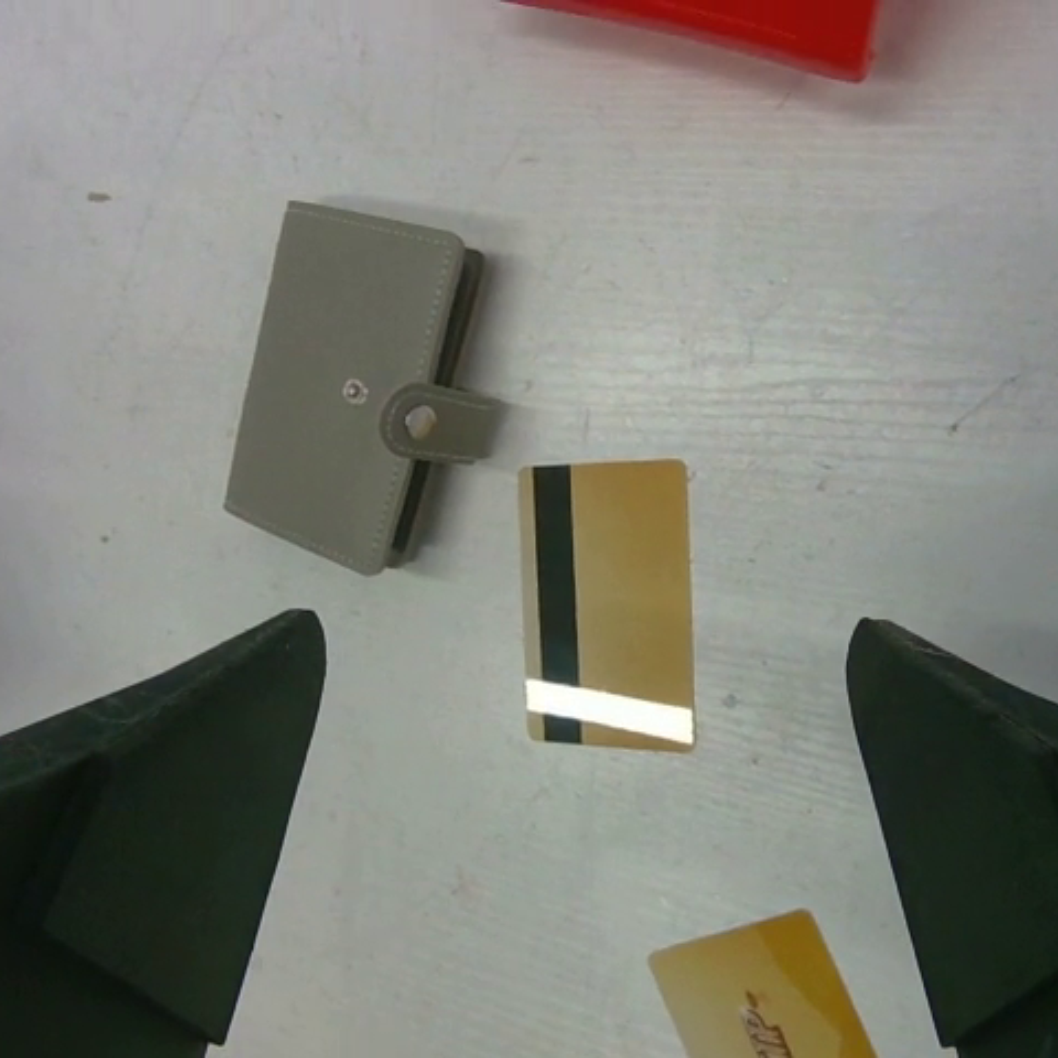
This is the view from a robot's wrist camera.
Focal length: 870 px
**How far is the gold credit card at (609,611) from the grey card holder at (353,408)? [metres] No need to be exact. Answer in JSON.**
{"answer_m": 0.10}

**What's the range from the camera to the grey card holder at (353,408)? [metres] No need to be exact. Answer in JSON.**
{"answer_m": 0.26}

